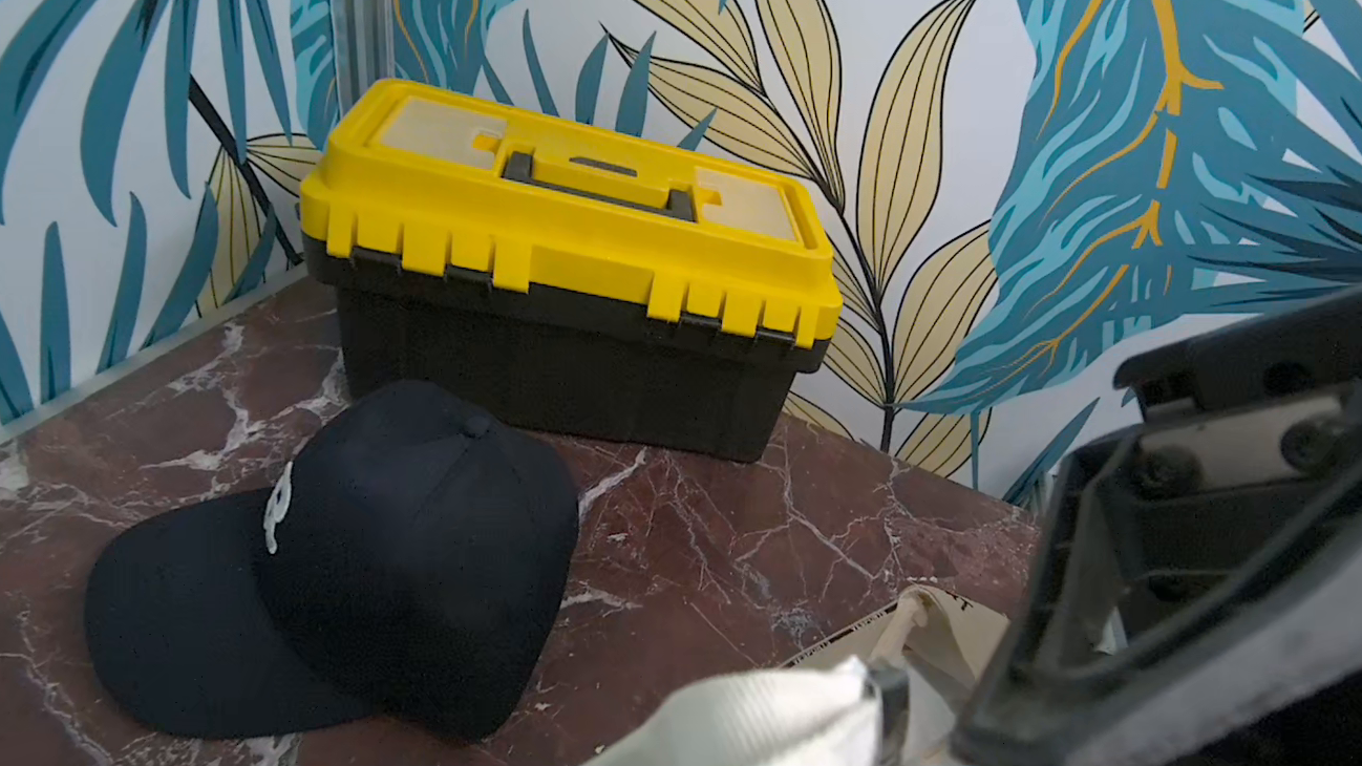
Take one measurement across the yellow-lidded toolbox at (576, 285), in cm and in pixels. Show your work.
True span ≈ 34.7 cm
Opposite edges: (303, 219), (826, 346)
Apparent span = √((826 - 303)² + (346 - 219)²) = 538 px
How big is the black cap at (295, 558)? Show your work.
True span ≈ 24.4 cm
Opposite edges: (99, 558), (569, 560)
Apparent span = √((569 - 99)² + (560 - 558)²) = 470 px
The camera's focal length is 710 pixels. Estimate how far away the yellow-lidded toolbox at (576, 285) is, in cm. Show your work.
Distance = focal length · true span / apparent span = 710 · 34.7 / 538 = 45.8 cm
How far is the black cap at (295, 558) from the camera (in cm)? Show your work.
Distance = focal length · true span / apparent span = 710 · 24.4 / 470 = 36.9 cm
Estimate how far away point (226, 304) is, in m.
0.608
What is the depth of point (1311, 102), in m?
0.496
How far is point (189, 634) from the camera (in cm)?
35.5
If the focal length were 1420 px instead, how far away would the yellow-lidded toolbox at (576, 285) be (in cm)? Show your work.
Distance = focal length · true span / apparent span = 1420 · 34.7 / 538 = 91.6 cm
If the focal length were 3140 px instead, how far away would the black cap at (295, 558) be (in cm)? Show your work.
Distance = focal length · true span / apparent span = 3140 · 24.4 / 470 = 163.0 cm
